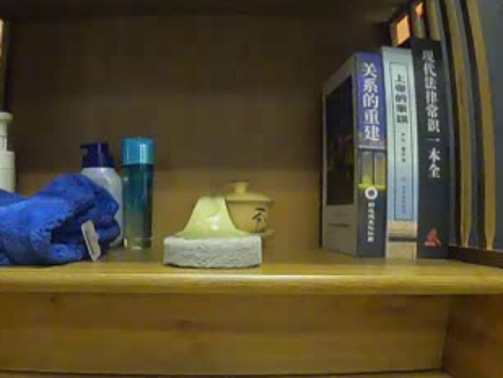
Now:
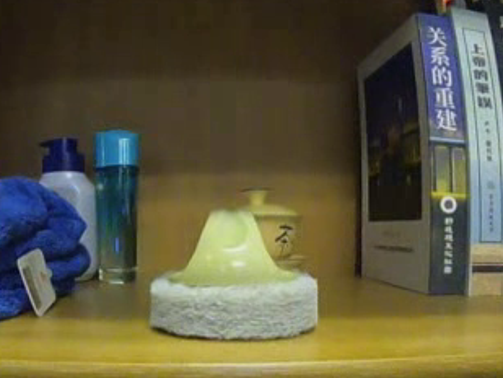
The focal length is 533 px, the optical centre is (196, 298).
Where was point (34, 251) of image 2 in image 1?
[89, 221]
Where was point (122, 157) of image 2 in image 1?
[142, 157]
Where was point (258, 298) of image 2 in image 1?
[223, 245]
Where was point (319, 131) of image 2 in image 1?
[291, 135]
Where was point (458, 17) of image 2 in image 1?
[388, 53]
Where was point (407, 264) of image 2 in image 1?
[346, 236]
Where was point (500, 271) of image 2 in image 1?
[411, 241]
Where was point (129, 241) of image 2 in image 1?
[146, 218]
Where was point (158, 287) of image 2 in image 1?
[168, 240]
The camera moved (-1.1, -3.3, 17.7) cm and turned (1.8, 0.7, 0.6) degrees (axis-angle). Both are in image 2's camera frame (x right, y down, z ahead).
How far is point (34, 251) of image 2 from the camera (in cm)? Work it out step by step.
In image 1: (89, 221)
Lens distortion: too large to triangulate
Depth by eye ≈ 30.2 cm
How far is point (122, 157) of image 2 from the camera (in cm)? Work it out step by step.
In image 1: (142, 157)
Lens distortion: too large to triangulate
Depth by eye ≈ 44.2 cm
